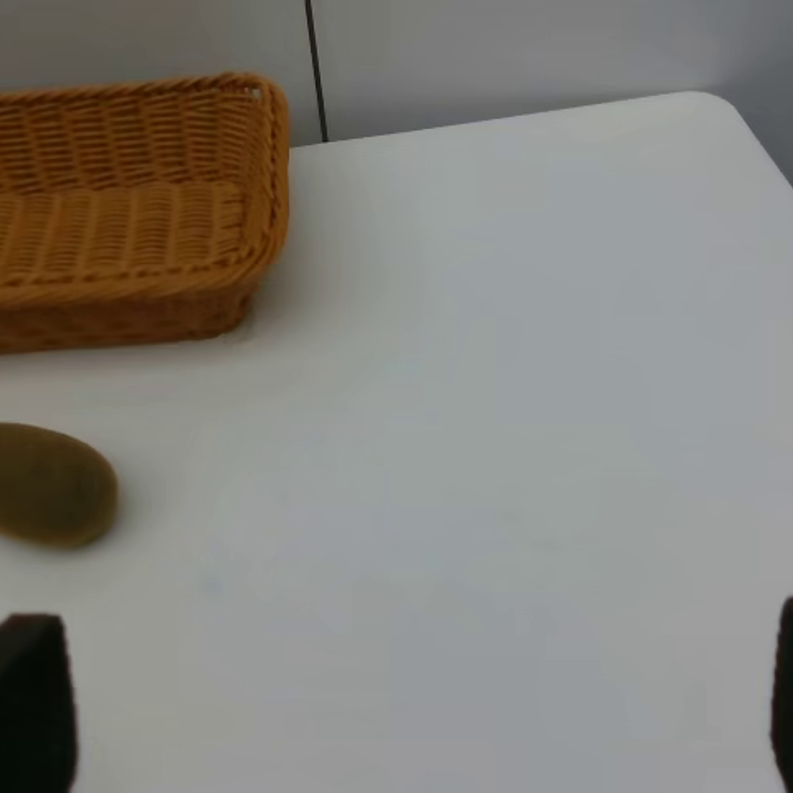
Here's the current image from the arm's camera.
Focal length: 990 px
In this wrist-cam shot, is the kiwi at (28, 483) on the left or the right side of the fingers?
left
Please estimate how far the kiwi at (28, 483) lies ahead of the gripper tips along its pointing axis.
roughly 28.6 centimeters
